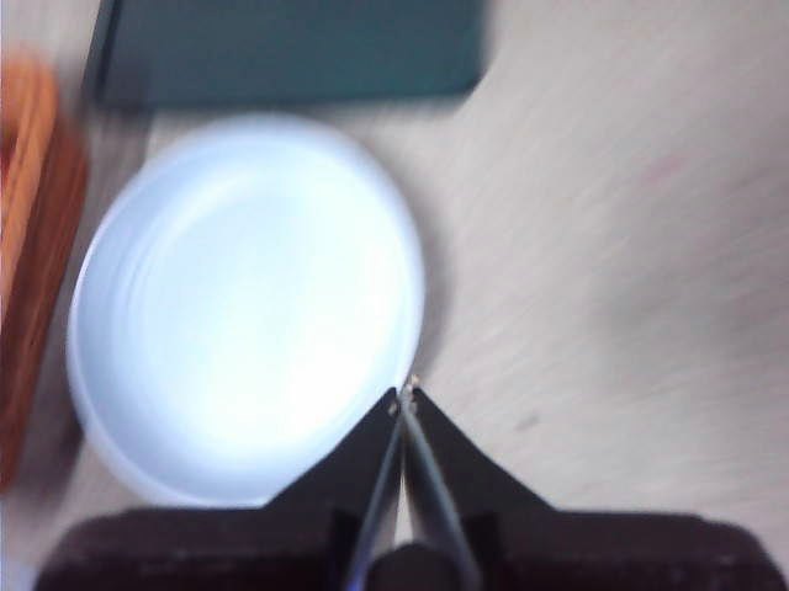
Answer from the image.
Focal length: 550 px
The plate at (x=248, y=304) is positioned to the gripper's left.
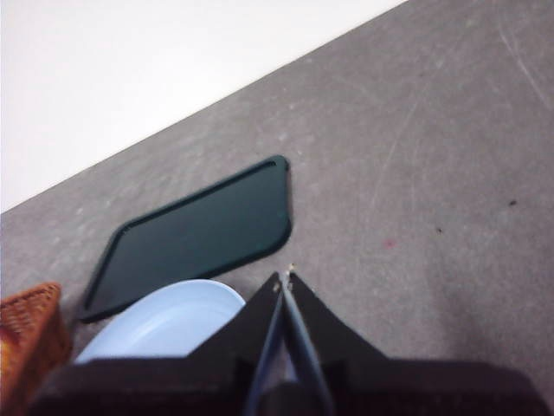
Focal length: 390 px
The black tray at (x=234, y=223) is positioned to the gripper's left.
